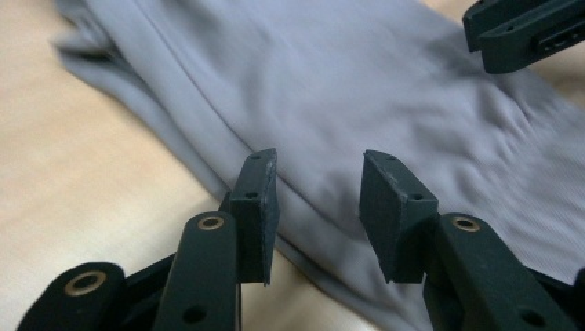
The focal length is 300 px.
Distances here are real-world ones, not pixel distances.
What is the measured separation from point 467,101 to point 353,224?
12.1 cm

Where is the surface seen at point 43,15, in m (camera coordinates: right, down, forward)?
(-0.150, -0.090, 0.179)

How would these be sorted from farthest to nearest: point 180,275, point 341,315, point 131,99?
point 131,99
point 341,315
point 180,275

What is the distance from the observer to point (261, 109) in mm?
152

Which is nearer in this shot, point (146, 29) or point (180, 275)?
point (180, 275)

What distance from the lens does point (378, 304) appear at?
0.102 meters

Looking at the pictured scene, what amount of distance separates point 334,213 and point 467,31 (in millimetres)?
130

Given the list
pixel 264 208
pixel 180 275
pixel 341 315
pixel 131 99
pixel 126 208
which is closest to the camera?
pixel 180 275

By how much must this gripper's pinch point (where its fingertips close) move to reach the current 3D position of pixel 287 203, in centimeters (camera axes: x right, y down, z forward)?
(-1.2, 0.8, 1.1)

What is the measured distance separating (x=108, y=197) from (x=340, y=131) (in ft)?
0.365

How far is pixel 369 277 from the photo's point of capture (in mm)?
104

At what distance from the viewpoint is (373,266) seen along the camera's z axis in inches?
4.20

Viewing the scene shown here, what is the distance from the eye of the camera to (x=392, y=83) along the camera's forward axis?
180mm

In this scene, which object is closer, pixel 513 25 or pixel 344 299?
pixel 344 299

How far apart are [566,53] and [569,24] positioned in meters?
0.142

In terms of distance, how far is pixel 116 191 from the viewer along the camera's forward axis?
0.128 metres

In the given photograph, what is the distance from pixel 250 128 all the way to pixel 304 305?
8.1 cm

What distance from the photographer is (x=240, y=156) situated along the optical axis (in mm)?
130

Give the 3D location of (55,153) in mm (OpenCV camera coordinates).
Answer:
(-106, -5, 133)

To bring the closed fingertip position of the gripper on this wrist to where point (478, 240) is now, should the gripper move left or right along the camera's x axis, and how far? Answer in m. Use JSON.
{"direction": "right", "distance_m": 0.028}

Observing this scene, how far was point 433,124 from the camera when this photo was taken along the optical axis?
16.6 cm

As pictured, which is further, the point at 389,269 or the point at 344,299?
the point at 344,299

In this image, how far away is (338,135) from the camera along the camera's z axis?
0.503 feet

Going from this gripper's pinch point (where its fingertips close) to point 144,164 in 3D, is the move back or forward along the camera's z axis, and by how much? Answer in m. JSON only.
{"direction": "forward", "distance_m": 0.023}

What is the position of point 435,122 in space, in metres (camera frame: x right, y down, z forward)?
(0.079, -0.024, 0.166)

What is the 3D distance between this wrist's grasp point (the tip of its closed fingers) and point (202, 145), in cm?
5.9
